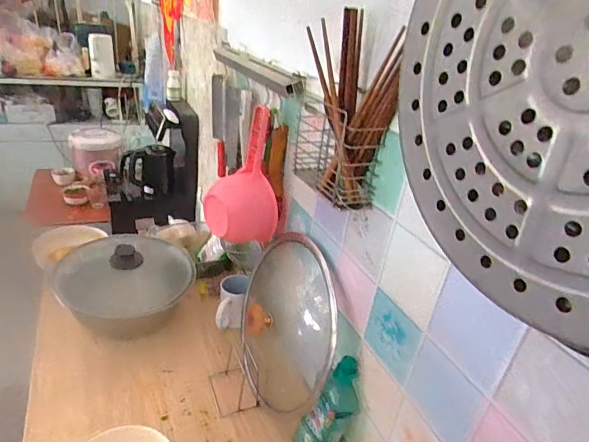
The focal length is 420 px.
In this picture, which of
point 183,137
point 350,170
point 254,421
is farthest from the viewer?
point 183,137

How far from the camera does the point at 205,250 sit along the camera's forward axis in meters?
1.118

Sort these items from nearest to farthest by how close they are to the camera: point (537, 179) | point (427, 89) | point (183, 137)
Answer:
point (537, 179), point (427, 89), point (183, 137)

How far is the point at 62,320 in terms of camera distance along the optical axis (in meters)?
0.878

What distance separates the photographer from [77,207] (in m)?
1.847

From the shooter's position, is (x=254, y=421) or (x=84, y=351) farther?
(x=84, y=351)

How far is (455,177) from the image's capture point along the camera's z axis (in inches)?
11.76

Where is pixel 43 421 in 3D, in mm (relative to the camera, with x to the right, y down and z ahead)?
(-428, 341, 683)

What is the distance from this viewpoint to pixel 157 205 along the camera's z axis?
152.5 centimetres

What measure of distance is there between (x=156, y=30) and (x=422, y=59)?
1922 mm

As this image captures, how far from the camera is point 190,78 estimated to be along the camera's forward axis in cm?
149.1

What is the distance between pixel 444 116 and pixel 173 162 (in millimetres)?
1297

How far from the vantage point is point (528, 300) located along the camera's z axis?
0.258 metres

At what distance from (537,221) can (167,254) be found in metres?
0.898

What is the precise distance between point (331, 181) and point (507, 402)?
31.9 cm

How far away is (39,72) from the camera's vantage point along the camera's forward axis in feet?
7.667

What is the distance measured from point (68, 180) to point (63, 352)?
1.429 metres

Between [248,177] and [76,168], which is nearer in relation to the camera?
[248,177]

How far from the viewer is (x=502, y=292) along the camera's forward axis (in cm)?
27.3

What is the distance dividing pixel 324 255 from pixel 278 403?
10.49 inches

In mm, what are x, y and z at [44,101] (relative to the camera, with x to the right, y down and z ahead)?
(-1471, -706, 2419)

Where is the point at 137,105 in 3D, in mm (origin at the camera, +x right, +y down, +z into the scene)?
(-962, -703, 2537)

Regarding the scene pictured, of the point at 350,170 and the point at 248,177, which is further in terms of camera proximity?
the point at 248,177
